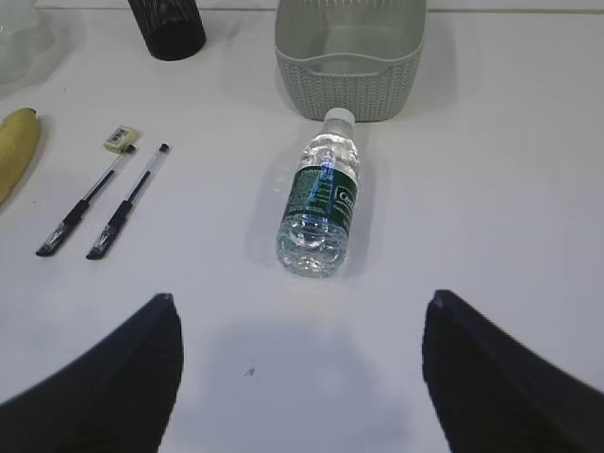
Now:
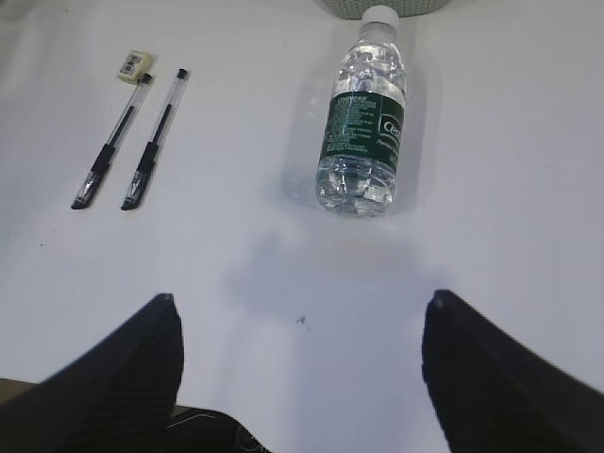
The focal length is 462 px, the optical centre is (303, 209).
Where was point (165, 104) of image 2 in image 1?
[144, 171]
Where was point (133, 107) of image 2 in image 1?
[113, 171]
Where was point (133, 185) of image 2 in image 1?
[102, 237]
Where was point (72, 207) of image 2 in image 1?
[37, 253]
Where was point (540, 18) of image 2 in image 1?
[466, 133]
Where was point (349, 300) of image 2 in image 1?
[299, 352]
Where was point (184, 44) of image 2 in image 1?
[169, 125]
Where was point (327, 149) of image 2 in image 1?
[289, 211]
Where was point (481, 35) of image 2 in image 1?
[421, 141]
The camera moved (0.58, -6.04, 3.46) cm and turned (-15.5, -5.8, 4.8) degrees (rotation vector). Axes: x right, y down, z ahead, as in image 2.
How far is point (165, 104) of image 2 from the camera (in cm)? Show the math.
Same point in image 1: (144, 171)
Lens distortion: small
Corrected for the turn = (144, 171) rotated by (15.5, 5.8, -4.8) degrees = (180, 55)
Parallax in y = 55 - 104 = -49 px
Pixels from centre = 55 - 209 = -154 px
Depth = (focal length × move down - pixels from centre × move ahead) / parallax = (462 × (-6.04) - (-154) × 3.46) / (-49) = (-2790.48 - (-532.84)) / (-49) = -2257.64 / (-49) = 46.1 cm
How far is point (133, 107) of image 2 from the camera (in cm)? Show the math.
Same point in image 1: (113, 171)
Lens distortion: small
Corrected for the turn = (113, 171) rotated by (15.5, 5.8, -4.8) degrees = (149, 58)
Parallax in y = 58 - 107 = -49 px
Pixels from centre = 58 - 209 = -151 px
Depth = (focal length × move down - pixels from centre × move ahead) / parallax = (462 × (-6.04) - (-151) × 3.46) / (-49) = (-2790.48 - (-522.46)) / (-49) = -2268.02 / (-49) = 46.3 cm
